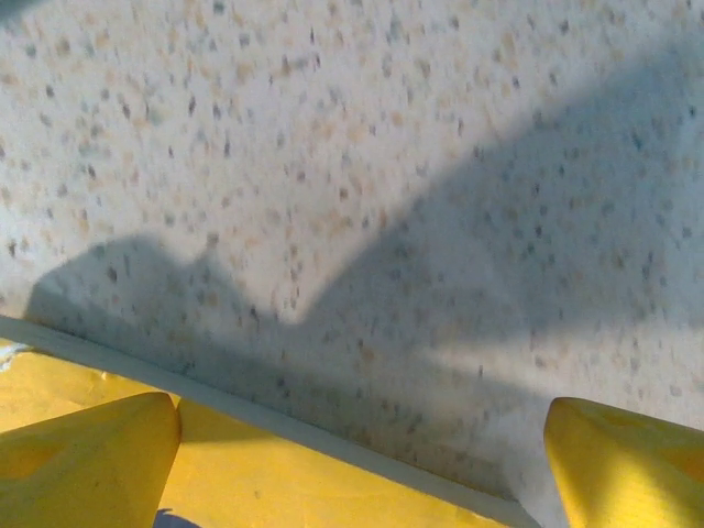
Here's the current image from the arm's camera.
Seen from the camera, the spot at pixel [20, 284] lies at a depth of ninety-eight millimetres.
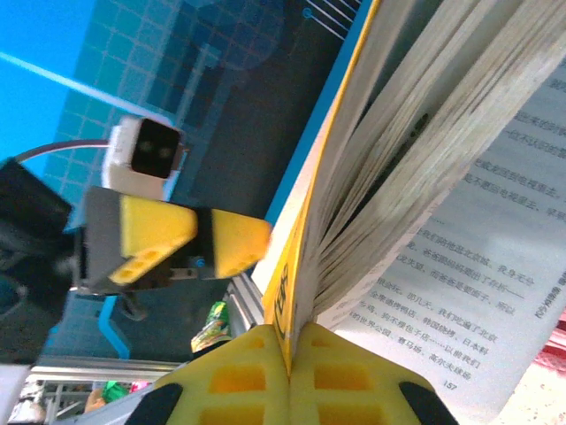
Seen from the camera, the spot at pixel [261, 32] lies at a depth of six hundred twenty-nine millimetres.
